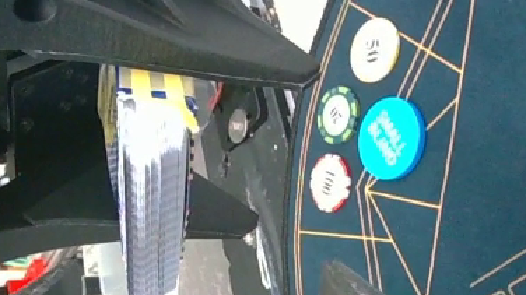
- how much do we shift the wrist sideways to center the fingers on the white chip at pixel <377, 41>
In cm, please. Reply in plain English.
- The side offset from the fingertips to the white chip at pixel <377, 41> works out to 10.6 centimetres to the right.
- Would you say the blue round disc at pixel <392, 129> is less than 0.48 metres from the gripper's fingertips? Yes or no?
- Yes
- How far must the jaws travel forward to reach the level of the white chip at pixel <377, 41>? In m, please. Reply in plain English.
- The gripper's remaining advance to be level with the white chip at pixel <377, 41> is 0.222 metres.
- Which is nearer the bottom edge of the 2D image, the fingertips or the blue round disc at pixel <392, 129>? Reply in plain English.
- The fingertips are nearer the bottom of the 2D image than the blue round disc at pixel <392, 129>.
